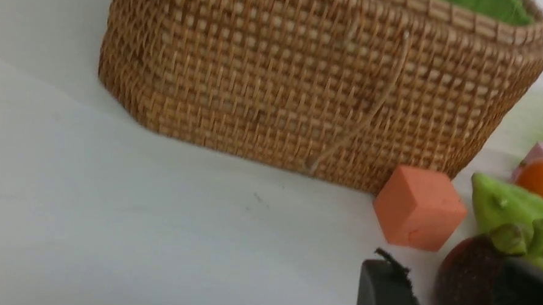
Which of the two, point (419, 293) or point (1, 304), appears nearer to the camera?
point (1, 304)

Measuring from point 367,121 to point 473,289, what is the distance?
10.5 cm

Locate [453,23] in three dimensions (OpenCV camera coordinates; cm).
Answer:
(9.6, -6.8, 30.0)

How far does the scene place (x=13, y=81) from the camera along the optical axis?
12.49 inches

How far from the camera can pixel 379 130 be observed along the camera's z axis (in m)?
0.332

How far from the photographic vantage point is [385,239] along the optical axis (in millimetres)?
345

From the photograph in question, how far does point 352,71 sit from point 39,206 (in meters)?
0.178

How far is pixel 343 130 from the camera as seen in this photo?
331mm

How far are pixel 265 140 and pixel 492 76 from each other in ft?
0.431

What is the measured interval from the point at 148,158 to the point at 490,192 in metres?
0.214

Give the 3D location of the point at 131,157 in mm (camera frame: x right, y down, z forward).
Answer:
(-80, 3, 311)

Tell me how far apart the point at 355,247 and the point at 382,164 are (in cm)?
5.5

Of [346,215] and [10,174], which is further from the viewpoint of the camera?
[346,215]

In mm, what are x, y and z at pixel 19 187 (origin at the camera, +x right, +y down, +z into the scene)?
(-123, 17, 262)

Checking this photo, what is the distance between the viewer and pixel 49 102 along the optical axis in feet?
1.036

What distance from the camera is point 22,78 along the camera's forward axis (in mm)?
322

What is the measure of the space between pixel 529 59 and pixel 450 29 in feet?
0.167

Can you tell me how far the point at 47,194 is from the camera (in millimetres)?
266

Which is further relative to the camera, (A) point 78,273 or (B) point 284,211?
(B) point 284,211

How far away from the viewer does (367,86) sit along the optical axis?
12.42 inches

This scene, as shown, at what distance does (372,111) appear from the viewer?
1.043ft
